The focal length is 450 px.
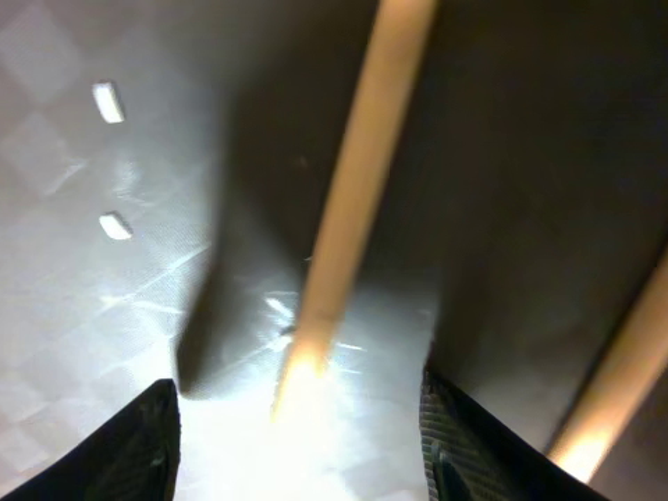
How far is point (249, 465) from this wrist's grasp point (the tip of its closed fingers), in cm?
2.3

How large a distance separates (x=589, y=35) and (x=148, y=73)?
0.225 feet

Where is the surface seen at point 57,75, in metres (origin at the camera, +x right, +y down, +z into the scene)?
(-0.047, -0.030, 0.073)

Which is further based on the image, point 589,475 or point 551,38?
point 589,475

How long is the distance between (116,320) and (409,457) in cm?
7.1

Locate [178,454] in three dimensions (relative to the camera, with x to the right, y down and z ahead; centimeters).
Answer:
(-3.5, 4.7, 10.0)

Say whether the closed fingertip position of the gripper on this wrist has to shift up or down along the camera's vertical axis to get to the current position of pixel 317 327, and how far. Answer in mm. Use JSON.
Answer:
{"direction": "up", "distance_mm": 19}

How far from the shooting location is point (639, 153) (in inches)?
2.99

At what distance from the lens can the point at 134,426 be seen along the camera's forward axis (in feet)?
0.245

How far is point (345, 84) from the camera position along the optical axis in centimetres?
7.3

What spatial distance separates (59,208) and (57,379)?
1.67 inches

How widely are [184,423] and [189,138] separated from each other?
0.215 feet

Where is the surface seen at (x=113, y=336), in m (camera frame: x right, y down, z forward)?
(-0.047, 0.018, 0.093)

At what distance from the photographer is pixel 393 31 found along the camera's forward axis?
70 mm

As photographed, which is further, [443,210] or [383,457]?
[383,457]

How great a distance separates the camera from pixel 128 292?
0.291 feet

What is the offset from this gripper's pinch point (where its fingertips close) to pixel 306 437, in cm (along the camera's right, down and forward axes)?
(0.2, 0.8, 0.7)

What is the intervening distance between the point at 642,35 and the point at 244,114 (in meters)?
0.061

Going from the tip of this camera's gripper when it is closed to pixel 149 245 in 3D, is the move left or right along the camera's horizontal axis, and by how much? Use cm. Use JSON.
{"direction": "left", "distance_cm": 2.7}

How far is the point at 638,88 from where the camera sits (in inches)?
2.84

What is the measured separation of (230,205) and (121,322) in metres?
0.036

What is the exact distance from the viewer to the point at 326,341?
9.2 cm

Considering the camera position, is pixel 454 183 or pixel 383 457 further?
pixel 383 457

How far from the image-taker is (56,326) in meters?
0.093

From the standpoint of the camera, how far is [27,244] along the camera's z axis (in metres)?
0.085
